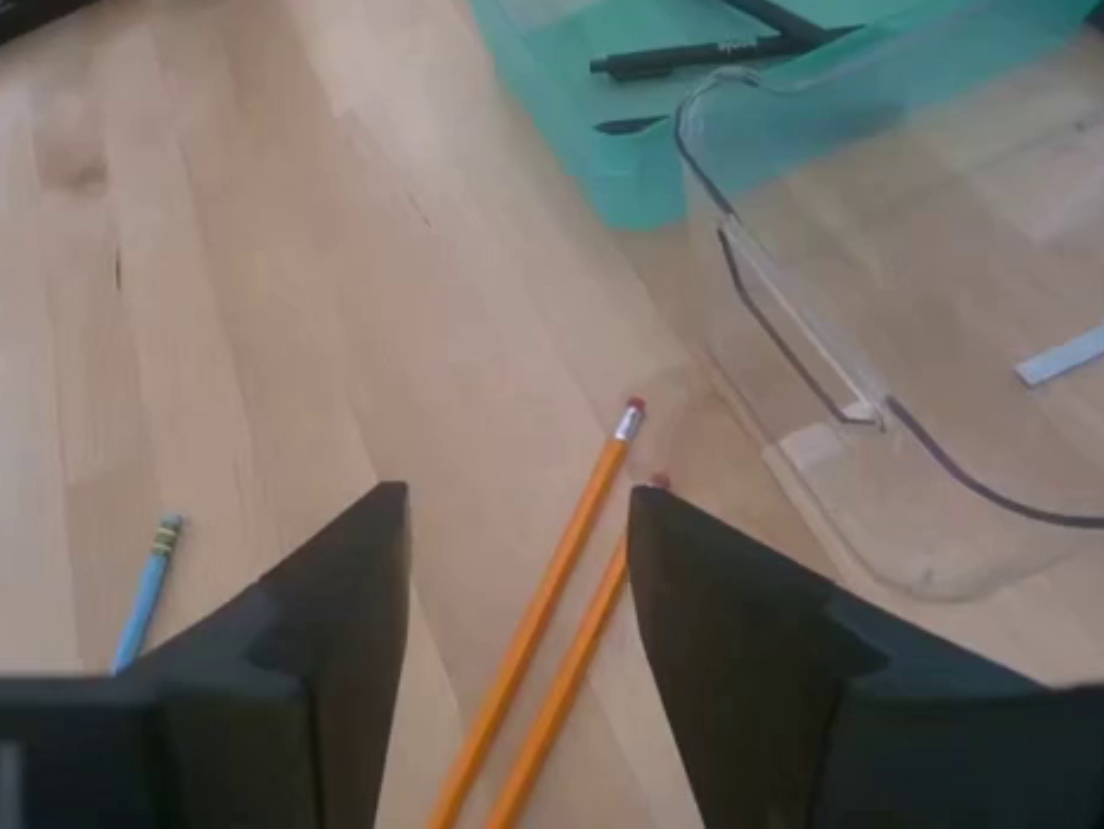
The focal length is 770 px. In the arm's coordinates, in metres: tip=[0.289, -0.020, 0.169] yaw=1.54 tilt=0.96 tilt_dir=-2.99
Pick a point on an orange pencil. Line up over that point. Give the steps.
Orange pencil: pixel (543, 602)
Where the gripper would land: (621, 739)
Offset right in the image ~ -0.022 m
Offset up in the image ~ 0.045 m
Image right, in the arm's axes = (cos(yaw), sin(yaw)) = (cos(1.54), sin(1.54)) = (0.031, 1.000)
Image up, in the arm's axes = (-sin(yaw), cos(yaw)) = (-1.000, 0.031)
Move = offset right * image right + offset up * image up = -0.022 * (0.031, 1.000) + 0.045 * (-1.000, 0.031) = (-0.046, -0.021) m
Target = tip + move = (0.289, -0.020) + (-0.046, -0.021) = (0.243, -0.041) m
Distance to move = sqrt((-0.046)**2 + (-0.021)**2) = 0.051 m
Lined up before moving (within 0.02 m)? 0.051 >= 0.02, so no
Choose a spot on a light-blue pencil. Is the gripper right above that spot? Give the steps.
Light-blue pencil: pixel (169, 524)
Where the gripper would land: (621, 739)
Offset right in the image ~ -0.180 m
Offset up in the image ~ 0.091 m
Image right, in the arm's axes = (cos(yaw), sin(yaw)) = (cos(1.54), sin(1.54)) = (0.031, 1.000)
Image up, in the arm's axes = (-sin(yaw), cos(yaw)) = (-1.000, 0.031)
Move = offset right * image right + offset up * image up = -0.180 * (0.031, 1.000) + 0.091 * (-1.000, 0.031) = (-0.097, -0.177) m
Target = tip + move = (0.289, -0.020) + (-0.097, -0.177) = (0.192, -0.197) m
Distance to move = sqrt((-0.097)**2 + (-0.177)**2) = 0.202 m
Lined up (within 0.02 m)? 0.202 >= 0.02, so no
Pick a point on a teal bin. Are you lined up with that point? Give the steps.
Teal bin: pixel (560, 22)
Where the gripper would land: (621, 739)
Offset right in the image ~ 0.010 m, ignoring height (the point only appears left of the landing spot because of the viewpoint)
Offset up in the image ~ 0.375 m
Image right, in the arm's axes = (cos(yaw), sin(yaw)) = (cos(1.54), sin(1.54)) = (0.031, 1.000)
Image up, in the arm's axes = (-sin(yaw), cos(yaw)) = (-1.000, 0.031)
Move = offset right * image right + offset up * image up = 0.010 * (0.031, 1.000) + 0.375 * (-1.000, 0.031) = (-0.375, 0.022) m
Target = tip + move = (0.289, -0.020) + (-0.375, 0.022) = (-0.086, 0.002) m
Distance to move = sqrt((-0.375)**2 + 0.022**2) = 0.376 m
Lined up (within 0.02 m)? 0.376 >= 0.02, so no
